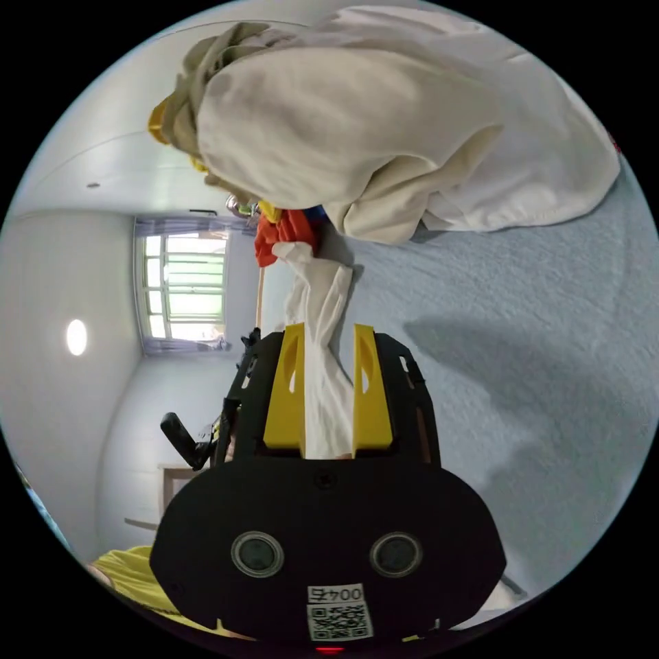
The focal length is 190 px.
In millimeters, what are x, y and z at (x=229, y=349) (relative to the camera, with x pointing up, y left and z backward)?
(-327, 2429, -4228)

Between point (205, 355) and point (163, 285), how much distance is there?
1902mm

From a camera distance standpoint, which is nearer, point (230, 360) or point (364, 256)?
point (364, 256)

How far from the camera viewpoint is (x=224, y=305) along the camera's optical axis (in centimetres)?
382.3

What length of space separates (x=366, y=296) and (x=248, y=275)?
4.072 meters

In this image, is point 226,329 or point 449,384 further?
point 226,329

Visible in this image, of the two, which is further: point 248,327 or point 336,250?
point 248,327

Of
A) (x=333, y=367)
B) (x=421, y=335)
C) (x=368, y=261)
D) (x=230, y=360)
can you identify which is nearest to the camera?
(x=421, y=335)

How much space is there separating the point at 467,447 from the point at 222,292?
4512 mm

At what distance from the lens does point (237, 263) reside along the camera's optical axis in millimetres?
3617

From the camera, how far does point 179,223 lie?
2.736 m

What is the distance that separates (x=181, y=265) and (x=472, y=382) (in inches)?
186.50

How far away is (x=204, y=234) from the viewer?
123.97 inches

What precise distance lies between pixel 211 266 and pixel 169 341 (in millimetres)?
1994

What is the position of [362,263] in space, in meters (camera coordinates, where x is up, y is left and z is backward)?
(0.143, -0.063, -0.361)

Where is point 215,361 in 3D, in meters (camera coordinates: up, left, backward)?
(-0.607, 2.704, -3.991)

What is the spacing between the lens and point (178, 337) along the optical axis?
3.667 m

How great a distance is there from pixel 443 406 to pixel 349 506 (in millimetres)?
231

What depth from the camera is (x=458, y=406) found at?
197 mm

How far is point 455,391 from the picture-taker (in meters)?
0.203

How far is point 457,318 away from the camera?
0.659ft

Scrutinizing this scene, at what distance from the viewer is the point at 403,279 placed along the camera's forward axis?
276 millimetres

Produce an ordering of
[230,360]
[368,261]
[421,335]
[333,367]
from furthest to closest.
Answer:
[230,360] > [333,367] > [368,261] > [421,335]
